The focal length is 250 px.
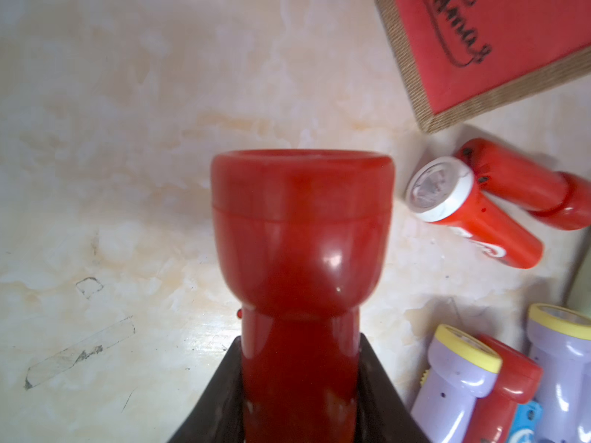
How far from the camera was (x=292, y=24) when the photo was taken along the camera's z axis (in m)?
0.179

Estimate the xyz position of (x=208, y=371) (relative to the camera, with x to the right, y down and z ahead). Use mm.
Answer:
(-64, 103, 185)

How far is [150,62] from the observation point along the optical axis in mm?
160

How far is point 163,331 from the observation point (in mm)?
175

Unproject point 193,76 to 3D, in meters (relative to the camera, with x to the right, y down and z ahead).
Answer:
(-0.070, -0.093, 0.167)

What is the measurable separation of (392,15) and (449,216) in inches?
6.08

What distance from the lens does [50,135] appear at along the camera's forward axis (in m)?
0.151

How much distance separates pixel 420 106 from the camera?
205 millimetres

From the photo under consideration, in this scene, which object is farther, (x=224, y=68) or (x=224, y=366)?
(x=224, y=68)

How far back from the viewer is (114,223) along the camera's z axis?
16.3cm

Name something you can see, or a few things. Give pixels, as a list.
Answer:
- red flashlight (301, 230)

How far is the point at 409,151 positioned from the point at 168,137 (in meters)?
0.189

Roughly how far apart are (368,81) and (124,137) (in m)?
0.183

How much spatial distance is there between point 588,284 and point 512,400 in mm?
146

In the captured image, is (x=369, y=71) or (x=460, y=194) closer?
(x=460, y=194)

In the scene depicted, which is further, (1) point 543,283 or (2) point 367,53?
(1) point 543,283

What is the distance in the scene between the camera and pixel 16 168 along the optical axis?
148 mm

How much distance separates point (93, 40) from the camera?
5.97 inches
